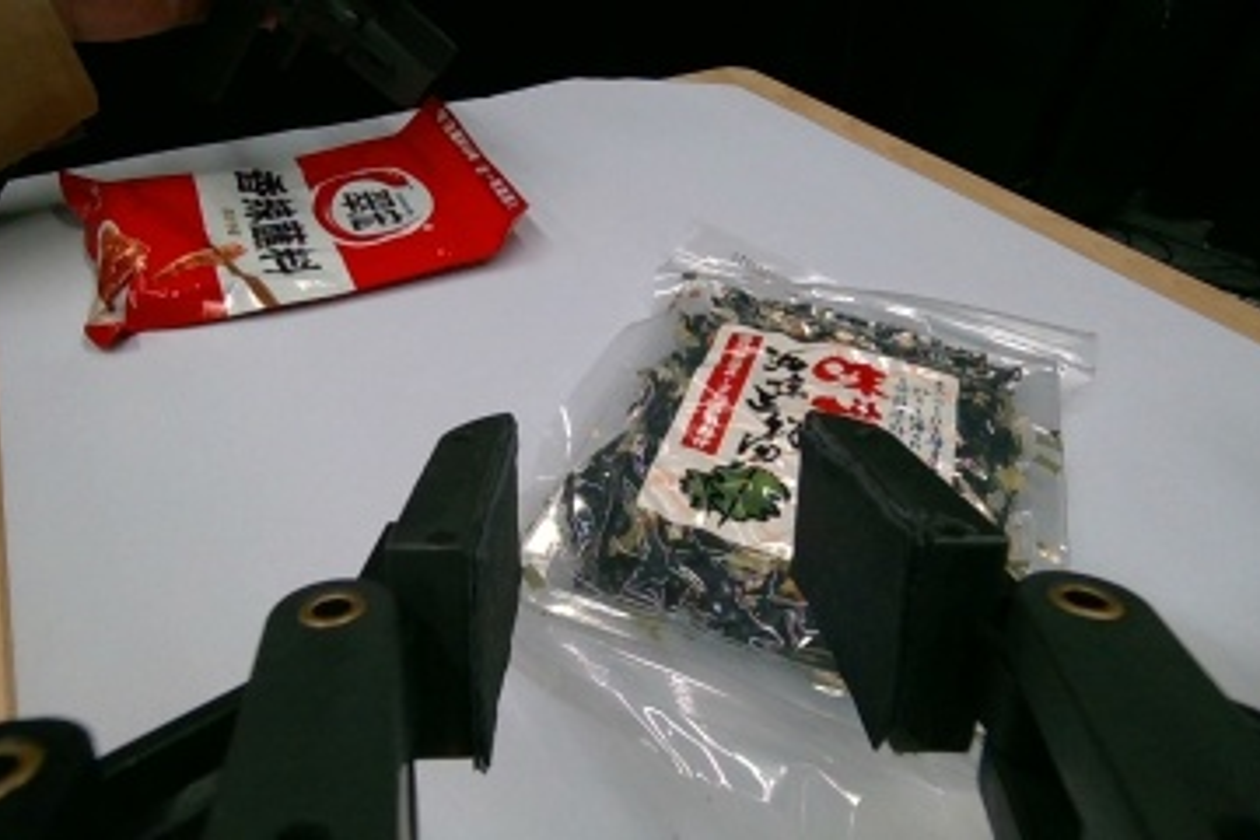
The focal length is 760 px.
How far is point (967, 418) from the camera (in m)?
0.291
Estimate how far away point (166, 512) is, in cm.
26.8
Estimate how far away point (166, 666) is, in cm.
22.4
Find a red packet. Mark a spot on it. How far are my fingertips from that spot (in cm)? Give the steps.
Where the fingertips would meet: pixel (654, 465), depth ≈ 11.2 cm
Red packet: pixel (215, 246), depth ≈ 37.7 cm
Forward = object depth − fingertip depth = 37.7 − 11.2 = 26.5 cm
Right of the fingertips ≈ -19.8 cm
Down from the fingertips ≈ -9.3 cm
Distance = √(forward² + right² + down²) = √(26.5² + (-19.8)² + (-9.3)²) = 34.4 cm
